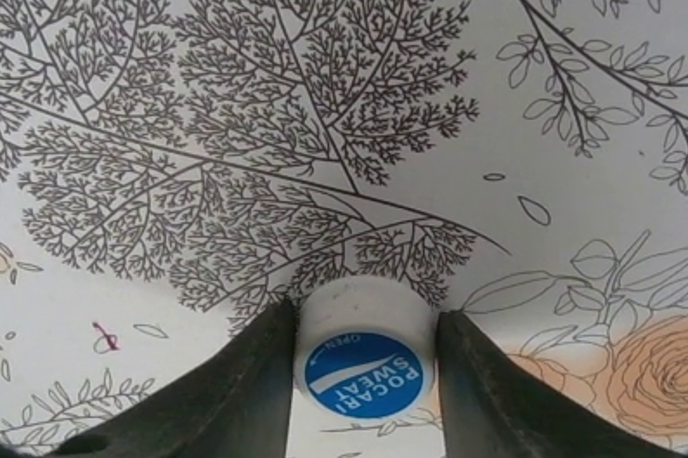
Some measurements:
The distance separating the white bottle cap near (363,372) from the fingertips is 1.4 centimeters.
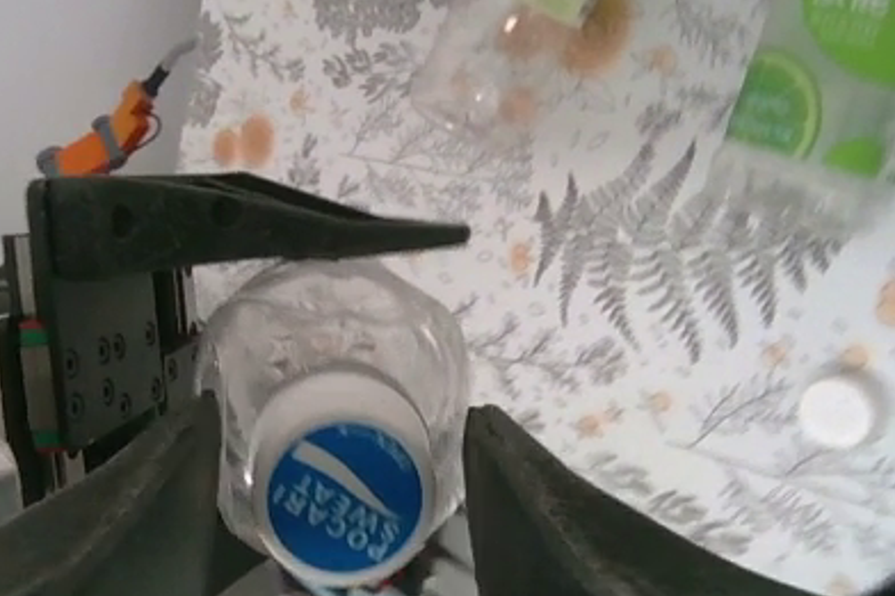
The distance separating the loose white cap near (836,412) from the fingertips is 28.7 centimeters.
